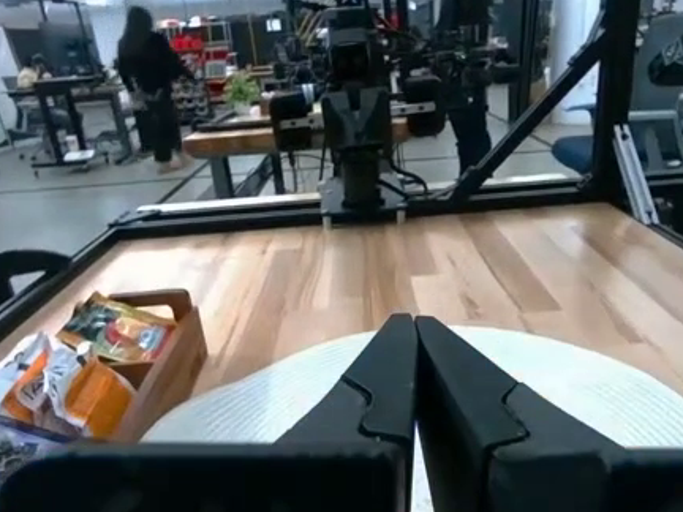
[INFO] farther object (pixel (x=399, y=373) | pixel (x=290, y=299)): Pixel (x=290, y=299).
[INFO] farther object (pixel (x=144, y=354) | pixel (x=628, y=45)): Pixel (x=628, y=45).
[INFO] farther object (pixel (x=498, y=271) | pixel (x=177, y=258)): Pixel (x=177, y=258).
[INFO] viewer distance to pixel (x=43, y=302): 60.1 cm.
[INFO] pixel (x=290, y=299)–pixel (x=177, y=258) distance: 22.9 cm.
